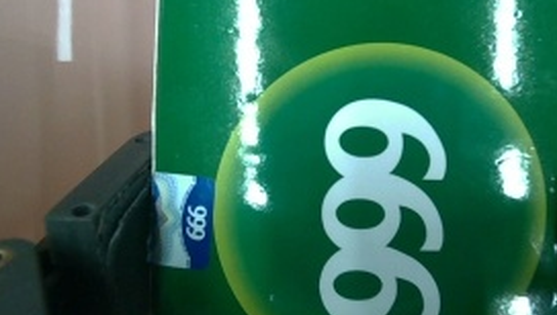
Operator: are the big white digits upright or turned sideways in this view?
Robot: turned sideways
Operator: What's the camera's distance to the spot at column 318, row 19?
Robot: around 0.072 meters
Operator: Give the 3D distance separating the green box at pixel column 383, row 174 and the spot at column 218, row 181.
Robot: around 0.028 meters
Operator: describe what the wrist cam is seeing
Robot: A shiny green package fills most of the view, with a big yellow-edged circle and large white digits printed on it. A small blue and white sticker sits at its left edge, next to a black gripper part. Behind that is a plain brownish surface with a glare streak.
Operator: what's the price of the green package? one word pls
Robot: Unknown
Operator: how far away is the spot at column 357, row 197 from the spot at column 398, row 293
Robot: around 0.018 meters
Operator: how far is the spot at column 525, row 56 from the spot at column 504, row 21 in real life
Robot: around 0.007 meters
